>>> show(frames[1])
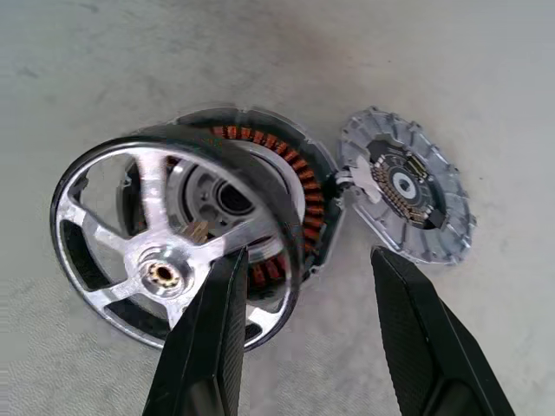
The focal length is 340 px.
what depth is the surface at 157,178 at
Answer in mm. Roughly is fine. 88
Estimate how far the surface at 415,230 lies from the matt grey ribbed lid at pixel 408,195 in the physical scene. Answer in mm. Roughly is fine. 24
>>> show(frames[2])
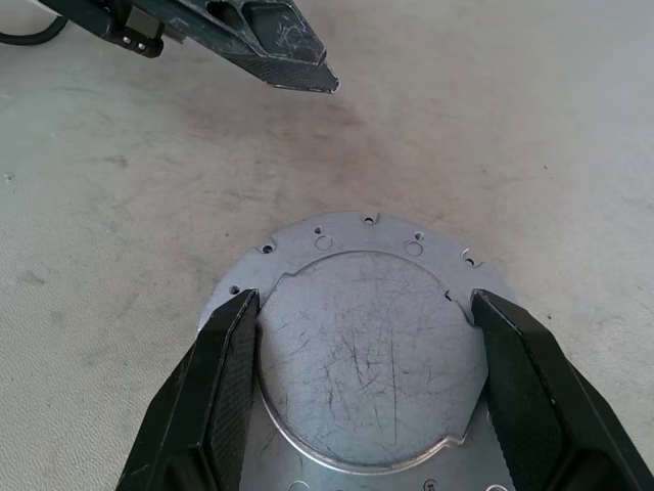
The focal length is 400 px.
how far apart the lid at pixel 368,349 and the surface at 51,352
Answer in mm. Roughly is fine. 99
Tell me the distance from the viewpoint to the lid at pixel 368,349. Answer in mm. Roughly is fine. 97
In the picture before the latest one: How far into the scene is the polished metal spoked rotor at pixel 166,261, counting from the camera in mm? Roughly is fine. 98
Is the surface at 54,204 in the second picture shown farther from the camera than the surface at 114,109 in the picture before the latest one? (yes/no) no
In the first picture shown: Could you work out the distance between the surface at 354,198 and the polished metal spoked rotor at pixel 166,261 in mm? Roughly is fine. 91
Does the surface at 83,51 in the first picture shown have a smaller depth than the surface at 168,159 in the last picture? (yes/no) no
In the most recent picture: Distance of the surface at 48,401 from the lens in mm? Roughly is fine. 116
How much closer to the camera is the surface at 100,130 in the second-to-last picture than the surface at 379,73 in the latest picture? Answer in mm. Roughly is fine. 30
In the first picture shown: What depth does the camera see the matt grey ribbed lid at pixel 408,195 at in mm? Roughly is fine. 185
